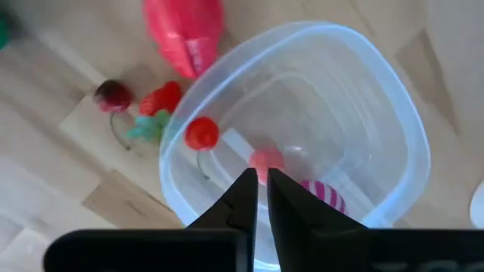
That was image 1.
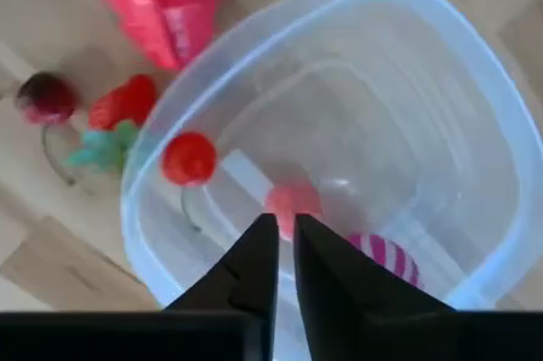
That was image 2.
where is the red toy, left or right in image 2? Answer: left
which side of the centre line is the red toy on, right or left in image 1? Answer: left
